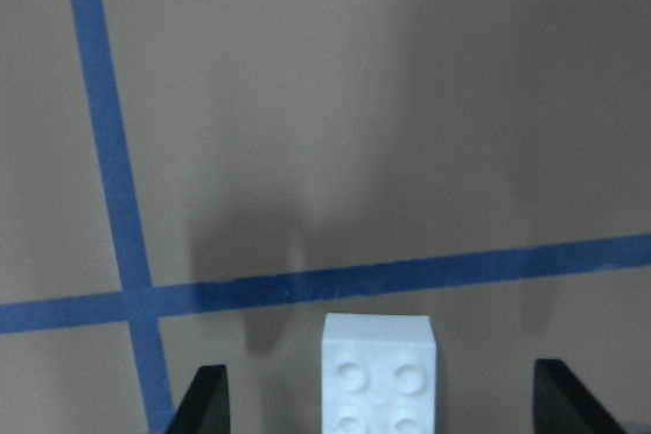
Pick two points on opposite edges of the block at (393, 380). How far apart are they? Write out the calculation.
Actual size ≈ 3.2 cm
Endpoints: (321, 379), (437, 382)
Size in the image = √((437 − 321)² + (382 − 379)²) = 116 px
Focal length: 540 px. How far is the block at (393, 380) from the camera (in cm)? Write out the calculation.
Distance from the camera = focal length × actual size ÷ size in the image = 540 × 3.2 ÷ 116 = 14.9 cm
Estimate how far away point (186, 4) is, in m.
0.160
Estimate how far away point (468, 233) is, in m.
0.165
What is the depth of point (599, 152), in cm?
16.0
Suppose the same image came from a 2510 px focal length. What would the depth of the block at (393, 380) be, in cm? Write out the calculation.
Distance from the camera = focal length × actual size ÷ size in the image = 2510 × 3.2 ÷ 116 = 69.2 cm
